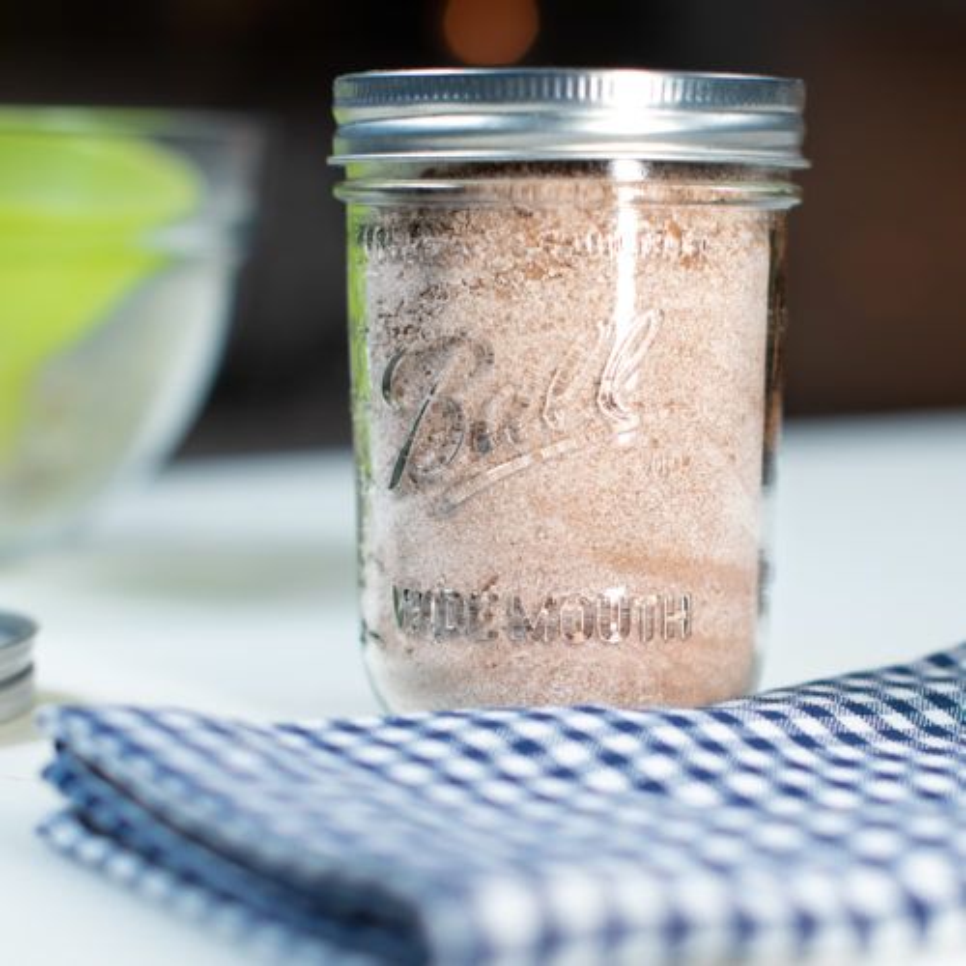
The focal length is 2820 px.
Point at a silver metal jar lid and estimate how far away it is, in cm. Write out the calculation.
Position in the image: (570, 114)
Edges: (335, 114), (802, 122)
Span in pixels = √((802 − 335)² + (122 − 114)²) = 467 px
Physical span ≈ 8.8 cm
Distance = focal length × physical span ÷ span in pixels = 2820 × 8.8 ÷ 467 = 53.1 cm
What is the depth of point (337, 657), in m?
0.630
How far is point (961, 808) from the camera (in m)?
0.469
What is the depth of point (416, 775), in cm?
47.9
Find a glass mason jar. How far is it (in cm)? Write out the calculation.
Position in the image: (565, 377)
Edges: (559, 702), (570, 70)
Span in pixels = √((570 − 559)² + (702 − 70)²) = 632 px
Physical span ≈ 12.0 cm
Distance = focal length × physical span ÷ span in pixels = 2820 × 12.0 ÷ 632 = 53.5 cm
